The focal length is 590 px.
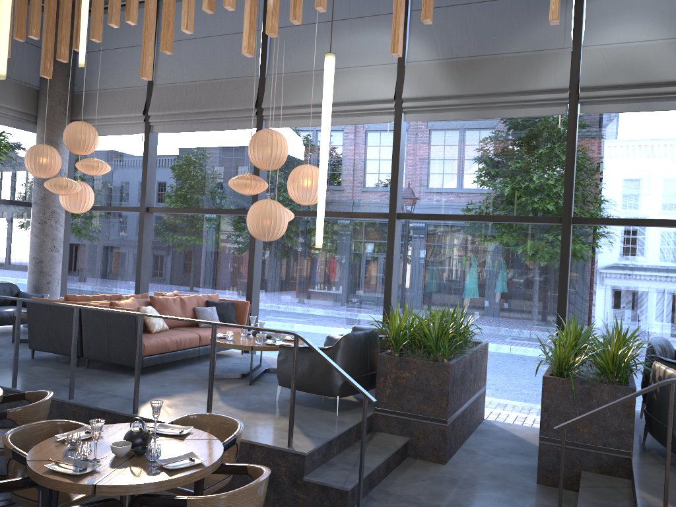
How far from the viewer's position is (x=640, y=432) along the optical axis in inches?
209

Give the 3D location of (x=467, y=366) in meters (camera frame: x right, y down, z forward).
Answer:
(1.29, 1.12, 5.84)

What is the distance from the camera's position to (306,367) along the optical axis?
17.7 ft

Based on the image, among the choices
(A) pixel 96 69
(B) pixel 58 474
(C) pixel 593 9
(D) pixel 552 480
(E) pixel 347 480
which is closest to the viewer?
(B) pixel 58 474

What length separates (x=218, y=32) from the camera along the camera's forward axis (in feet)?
28.5

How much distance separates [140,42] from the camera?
9.31 metres

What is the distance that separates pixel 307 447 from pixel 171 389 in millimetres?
2092

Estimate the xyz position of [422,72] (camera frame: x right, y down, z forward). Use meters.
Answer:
(1.05, -2.25, 7.31)

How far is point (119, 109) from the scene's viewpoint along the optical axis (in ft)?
30.7

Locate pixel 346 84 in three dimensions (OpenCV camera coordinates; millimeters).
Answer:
(118, -2238, 7737)

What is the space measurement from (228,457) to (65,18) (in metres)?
4.81

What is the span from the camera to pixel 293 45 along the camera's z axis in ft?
26.7

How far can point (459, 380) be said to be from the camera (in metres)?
5.55

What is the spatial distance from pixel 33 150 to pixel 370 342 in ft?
18.4

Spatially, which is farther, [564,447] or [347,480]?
[347,480]

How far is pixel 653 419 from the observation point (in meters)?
4.55

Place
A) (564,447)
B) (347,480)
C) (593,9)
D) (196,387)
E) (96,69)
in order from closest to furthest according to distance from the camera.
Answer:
(564,447) → (347,480) → (196,387) → (593,9) → (96,69)

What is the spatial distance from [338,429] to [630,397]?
7.60 ft

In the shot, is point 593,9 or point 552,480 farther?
point 593,9

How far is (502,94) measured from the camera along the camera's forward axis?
6.90 meters

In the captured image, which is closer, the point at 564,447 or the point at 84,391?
the point at 564,447

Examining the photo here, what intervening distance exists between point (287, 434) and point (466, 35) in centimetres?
515

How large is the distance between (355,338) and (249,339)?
1727 mm
